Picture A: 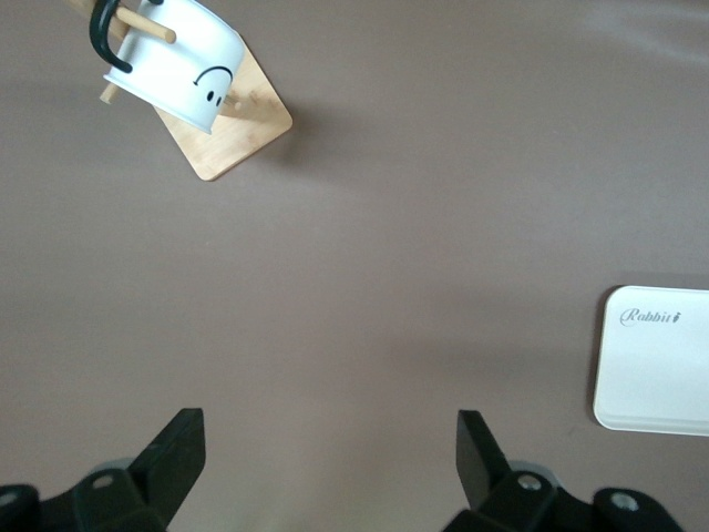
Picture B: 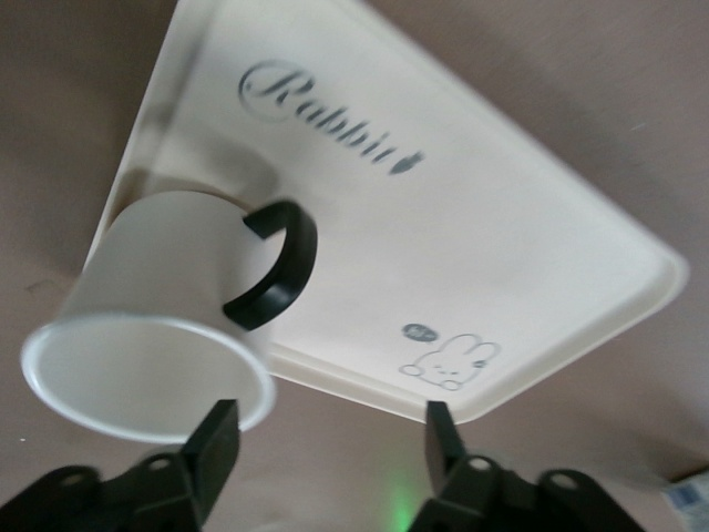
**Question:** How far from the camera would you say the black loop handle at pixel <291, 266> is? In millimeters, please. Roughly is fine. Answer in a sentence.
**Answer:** The camera is 156mm from the black loop handle at pixel <291, 266>.

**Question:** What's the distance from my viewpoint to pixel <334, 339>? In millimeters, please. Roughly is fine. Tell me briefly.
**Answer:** 292mm, roughly.

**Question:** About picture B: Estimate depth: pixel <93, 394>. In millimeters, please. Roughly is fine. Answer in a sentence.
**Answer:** That's 186mm.

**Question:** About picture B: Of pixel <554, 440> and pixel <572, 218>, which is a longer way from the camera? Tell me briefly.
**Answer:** Pixel <554, 440>, by depth.

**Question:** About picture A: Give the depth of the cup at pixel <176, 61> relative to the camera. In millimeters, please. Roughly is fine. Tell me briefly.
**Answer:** Looks like 341mm.

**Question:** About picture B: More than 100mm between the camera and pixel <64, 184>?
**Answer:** yes

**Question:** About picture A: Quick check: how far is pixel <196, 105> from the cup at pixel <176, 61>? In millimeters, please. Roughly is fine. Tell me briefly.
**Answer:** approx 36mm

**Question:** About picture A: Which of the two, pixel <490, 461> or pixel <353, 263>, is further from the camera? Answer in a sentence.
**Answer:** That's pixel <353, 263>.

